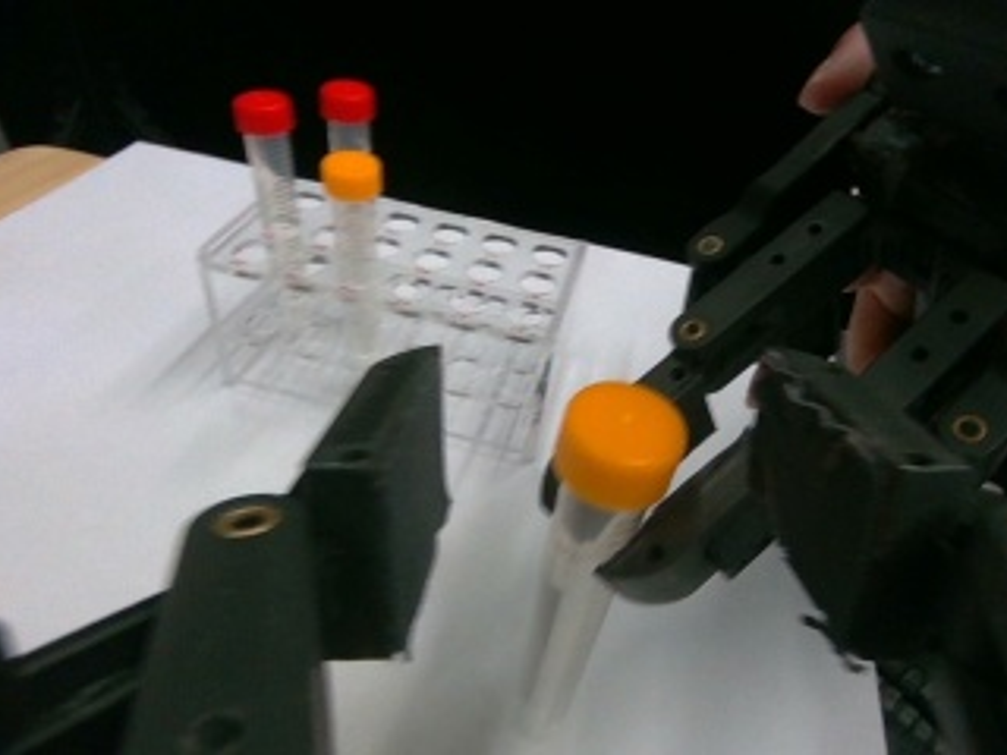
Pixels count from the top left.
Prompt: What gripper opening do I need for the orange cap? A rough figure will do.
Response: Close to 2cm.

